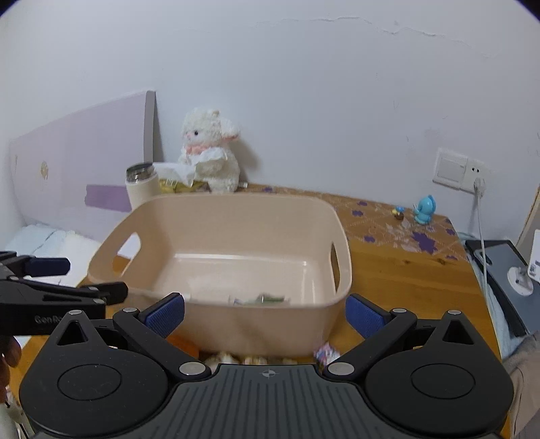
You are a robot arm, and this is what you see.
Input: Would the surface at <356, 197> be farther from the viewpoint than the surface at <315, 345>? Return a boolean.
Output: True
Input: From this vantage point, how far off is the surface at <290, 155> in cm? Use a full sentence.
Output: The distance from the camera to the surface at <290, 155> is 62.1 centimeters.
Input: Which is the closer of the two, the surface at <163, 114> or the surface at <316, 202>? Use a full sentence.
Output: In the depth comparison of the surface at <163, 114> and the surface at <316, 202>, the closer one is the surface at <316, 202>.
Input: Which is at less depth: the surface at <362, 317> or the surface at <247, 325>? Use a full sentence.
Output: Of the surface at <362, 317> and the surface at <247, 325>, nearest the camera position is the surface at <362, 317>.
